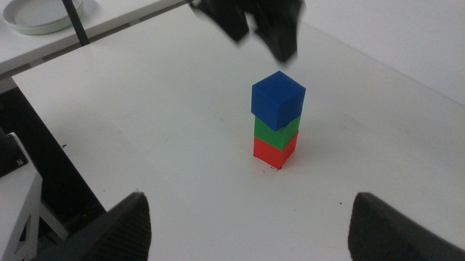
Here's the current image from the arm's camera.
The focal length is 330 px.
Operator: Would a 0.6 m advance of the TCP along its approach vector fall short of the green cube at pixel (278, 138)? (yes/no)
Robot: no
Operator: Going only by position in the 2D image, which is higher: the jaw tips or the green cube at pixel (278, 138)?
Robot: the green cube at pixel (278, 138)
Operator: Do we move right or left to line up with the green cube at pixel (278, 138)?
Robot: right
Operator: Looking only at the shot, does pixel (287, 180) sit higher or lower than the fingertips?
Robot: higher
